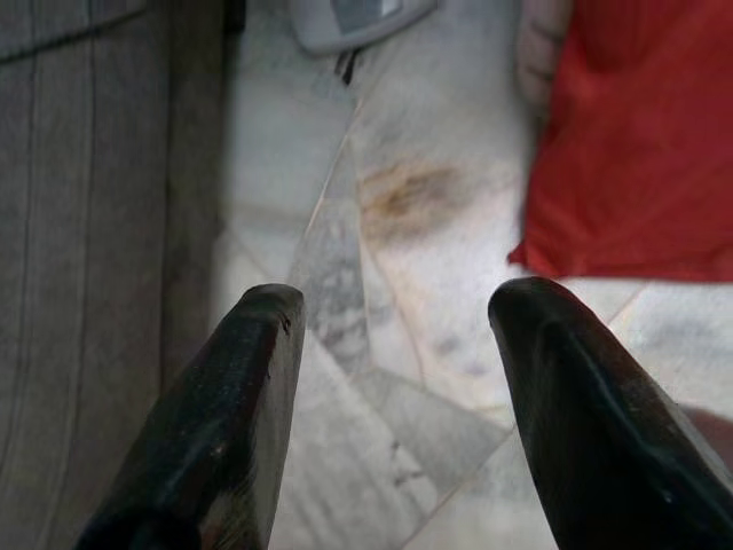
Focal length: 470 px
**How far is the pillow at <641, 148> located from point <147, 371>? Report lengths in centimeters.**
53.3

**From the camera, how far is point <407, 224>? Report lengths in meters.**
0.669

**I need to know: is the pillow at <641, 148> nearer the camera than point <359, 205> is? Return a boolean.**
true

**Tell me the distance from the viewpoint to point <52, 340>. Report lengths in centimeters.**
38.7

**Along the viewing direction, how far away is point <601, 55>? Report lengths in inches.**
15.3

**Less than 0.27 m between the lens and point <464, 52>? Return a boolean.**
false

